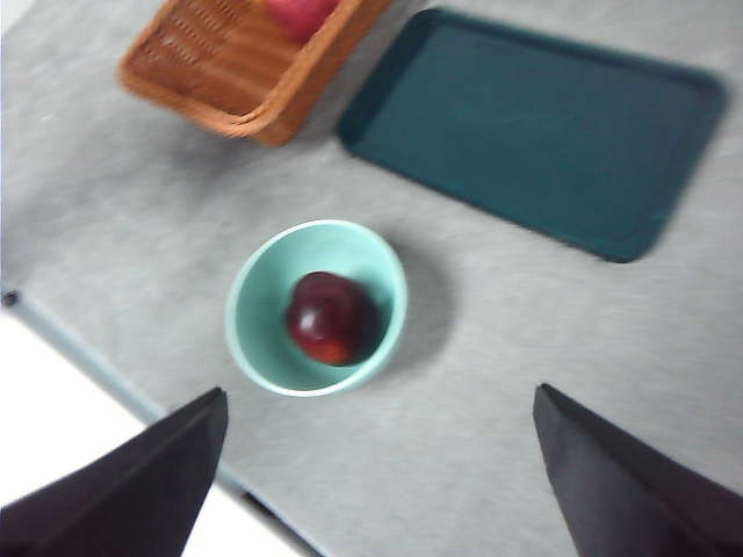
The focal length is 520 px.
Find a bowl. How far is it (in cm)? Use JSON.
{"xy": [250, 326], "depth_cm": 35.3}
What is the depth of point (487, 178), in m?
0.39
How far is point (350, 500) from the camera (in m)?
0.34
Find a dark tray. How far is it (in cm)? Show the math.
Pixel: (546, 128)
Edges: (383, 55), (690, 179)
Size in the image = √((690 - 383)² + (179 - 55)²) = 331 px
Real size ≈ 27.2 cm
Distance = focal length × real size / size in the image = 520 × 27.2 / 331 = 42.7 cm
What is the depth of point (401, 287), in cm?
34.1
